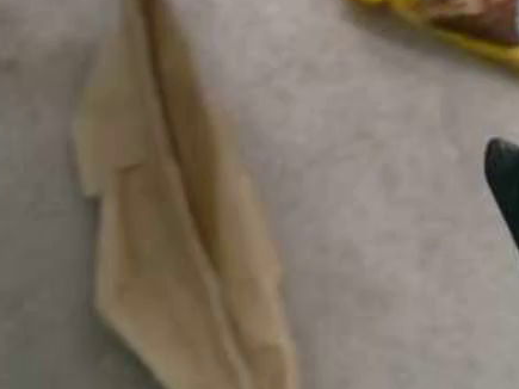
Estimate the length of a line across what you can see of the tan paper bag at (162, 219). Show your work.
True span ~ 8.6 cm
Opposite edges: (97, 232), (260, 202)
Span in pixels = sqrt((260 - 97)**2 + (232 - 202)**2) = 166 px
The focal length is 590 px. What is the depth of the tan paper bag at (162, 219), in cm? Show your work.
Depth = focal length * true span / span in pixels = 590 * 8.6 / 166 = 30.6 cm
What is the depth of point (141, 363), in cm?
27.1
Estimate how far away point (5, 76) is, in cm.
34.2
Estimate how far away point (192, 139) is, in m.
0.32
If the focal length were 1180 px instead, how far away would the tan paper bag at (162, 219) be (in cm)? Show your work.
Depth = focal length * true span / span in pixels = 1180 * 8.6 / 166 = 61.1 cm
